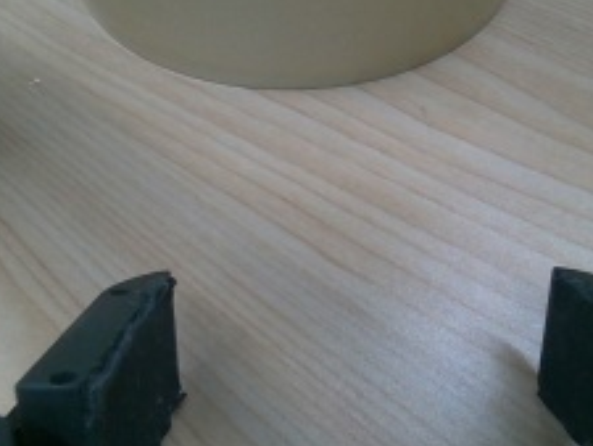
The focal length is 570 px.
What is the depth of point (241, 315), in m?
0.112
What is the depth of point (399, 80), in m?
0.144
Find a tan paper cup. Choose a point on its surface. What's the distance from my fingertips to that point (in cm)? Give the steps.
Where the fingertips would meet: at (354, 310), depth ≈ 11.2 cm
Tan paper cup: at (275, 19), depth ≈ 12.6 cm
Forward = object depth − fingertip depth = 12.6 − 11.2 = 1.4 cm
Right of the fingertips ≈ -1.6 cm
Down from the fingertips ≈ -6.3 cm
Straight-line distance = √(forward² + right² + down²) = √(1.4² + (-1.6)² + (-6.3)²) = 6.6 cm
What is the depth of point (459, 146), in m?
0.133
